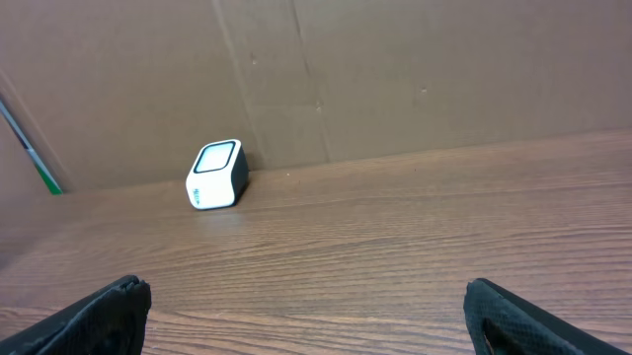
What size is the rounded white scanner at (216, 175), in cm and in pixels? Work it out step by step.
True size ~ 12.3 cm
Endpoints: (185, 181), (248, 169)
Apparent size = sqrt((248 - 185)**2 + (181 - 169)**2) = 64 px
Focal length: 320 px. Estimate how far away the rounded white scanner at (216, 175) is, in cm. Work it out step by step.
Depth = focal length * true size / apparent size = 320 * 12.3 / 64 = 61.5 cm
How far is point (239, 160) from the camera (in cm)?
60.8
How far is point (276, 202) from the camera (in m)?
0.553
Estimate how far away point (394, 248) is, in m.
0.383
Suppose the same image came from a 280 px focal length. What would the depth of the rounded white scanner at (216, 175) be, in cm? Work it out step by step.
Depth = focal length * true size / apparent size = 280 * 12.3 / 64 = 53.8 cm
